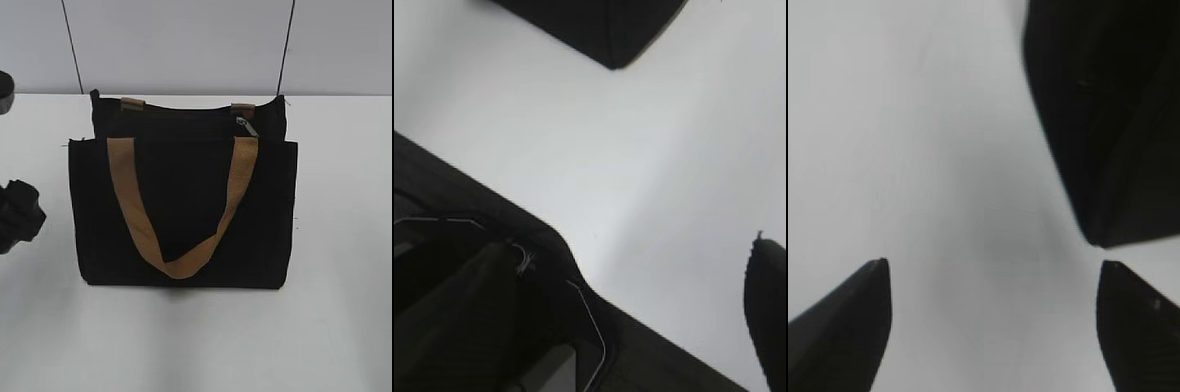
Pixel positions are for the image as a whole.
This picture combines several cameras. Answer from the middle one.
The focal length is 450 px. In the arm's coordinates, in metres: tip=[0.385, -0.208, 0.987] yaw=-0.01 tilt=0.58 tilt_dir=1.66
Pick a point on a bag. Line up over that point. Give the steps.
Bag: pixel (600, 19)
Where the gripper would land: (644, 262)
Offset right in the image ≈ -0.026 m
Offset up in the image ≈ 0.157 m
Image right, in the arm's axes = (cos(yaw), sin(yaw)) = (cos(-0.01), sin(-0.01)) = (1.000, -0.010)
Image up, in the arm's axes = (-sin(yaw), cos(yaw)) = (0.010, 1.000)
Move = offset right * image right + offset up * image up = -0.026 * (1.000, -0.010) + 0.157 * (0.010, 1.000) = (-0.024, 0.157) m
New position = tip + move = (0.385, -0.208) + (-0.024, 0.157) = (0.361, -0.051) m
Length of the move = sqrt((-0.024)^2 + 0.157^2) = 0.159 m
Lined up before moving (within 0.02 m)? 0.159 >= 0.02, so no
